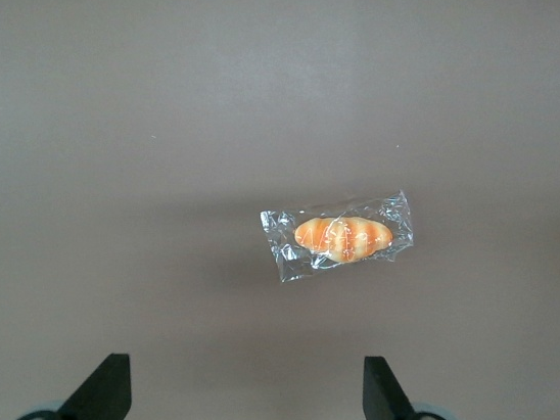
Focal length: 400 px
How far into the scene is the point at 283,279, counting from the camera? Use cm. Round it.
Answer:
The depth is 58 cm.
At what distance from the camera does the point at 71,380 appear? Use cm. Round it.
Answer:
Looks like 62 cm.
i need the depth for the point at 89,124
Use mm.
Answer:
537 mm, roughly.
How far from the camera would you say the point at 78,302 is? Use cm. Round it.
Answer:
I'd say 59 cm.
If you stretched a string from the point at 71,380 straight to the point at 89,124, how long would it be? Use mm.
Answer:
~403 mm
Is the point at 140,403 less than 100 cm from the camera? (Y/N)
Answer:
Y.
